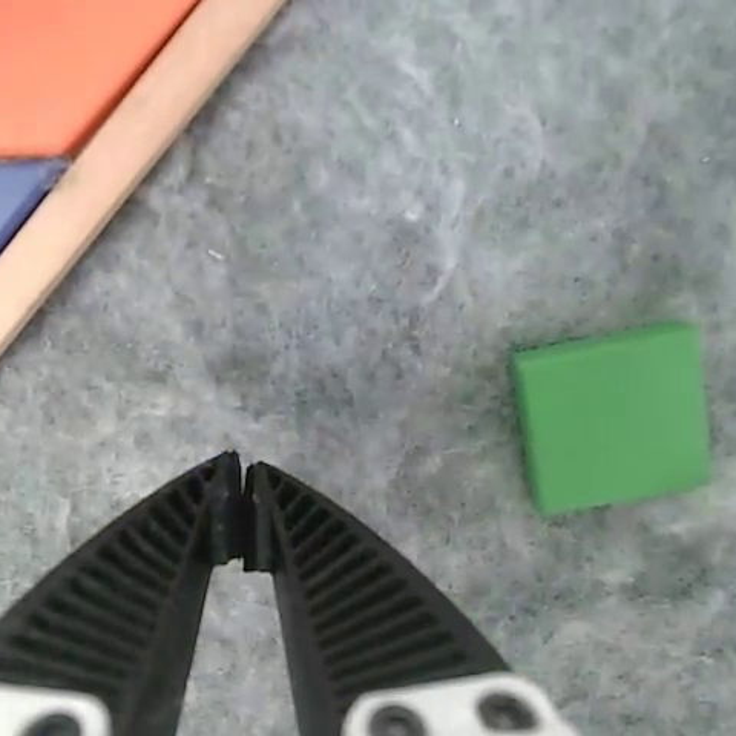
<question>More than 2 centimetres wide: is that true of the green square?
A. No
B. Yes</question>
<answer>B</answer>
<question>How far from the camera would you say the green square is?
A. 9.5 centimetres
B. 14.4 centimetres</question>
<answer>B</answer>
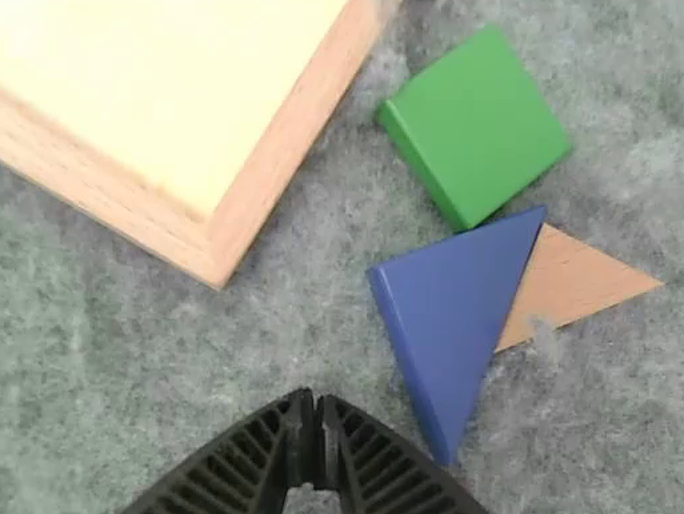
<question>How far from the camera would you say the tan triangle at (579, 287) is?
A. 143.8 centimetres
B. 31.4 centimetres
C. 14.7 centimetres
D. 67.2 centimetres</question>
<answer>C</answer>
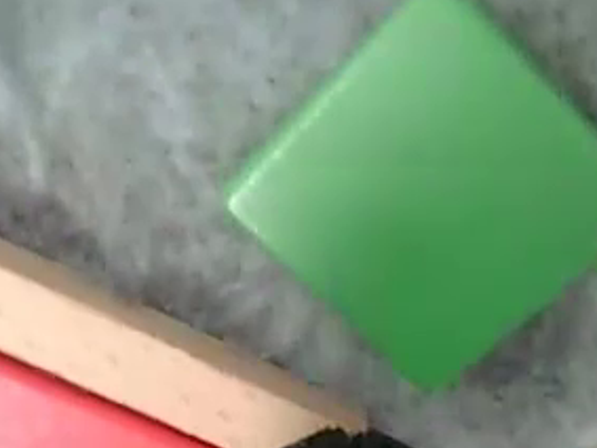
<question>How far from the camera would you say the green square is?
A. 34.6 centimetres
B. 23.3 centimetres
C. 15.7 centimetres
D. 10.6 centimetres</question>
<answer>D</answer>
